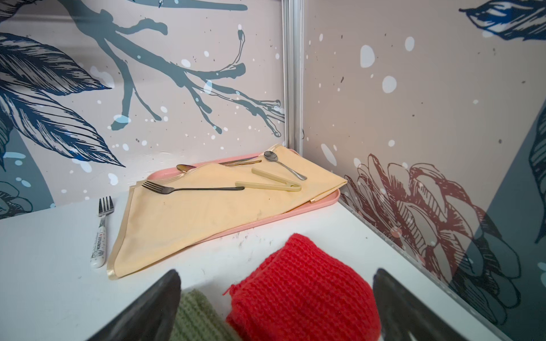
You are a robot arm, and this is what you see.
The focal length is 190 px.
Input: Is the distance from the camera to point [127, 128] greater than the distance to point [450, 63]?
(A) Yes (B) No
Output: A
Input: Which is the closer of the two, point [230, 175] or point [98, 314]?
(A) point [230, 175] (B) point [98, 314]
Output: B
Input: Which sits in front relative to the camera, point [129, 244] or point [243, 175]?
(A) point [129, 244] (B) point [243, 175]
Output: A
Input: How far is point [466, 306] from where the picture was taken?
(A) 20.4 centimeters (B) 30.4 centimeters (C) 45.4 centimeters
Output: A
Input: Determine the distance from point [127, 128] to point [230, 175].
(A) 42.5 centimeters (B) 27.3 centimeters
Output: B
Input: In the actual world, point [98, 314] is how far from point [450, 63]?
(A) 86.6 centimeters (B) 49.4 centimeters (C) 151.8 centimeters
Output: B
